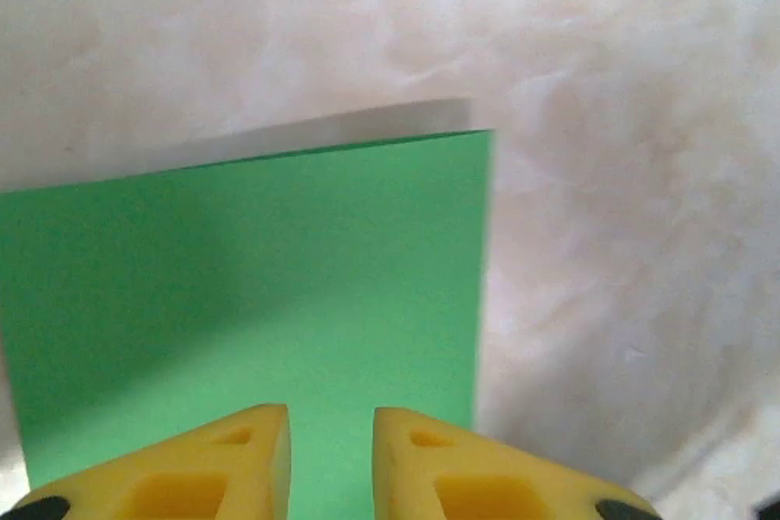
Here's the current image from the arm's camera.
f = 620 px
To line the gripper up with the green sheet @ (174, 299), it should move 3 centimeters to the left and 1 centimeter up.
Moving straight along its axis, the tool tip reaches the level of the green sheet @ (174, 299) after 2 centimeters.
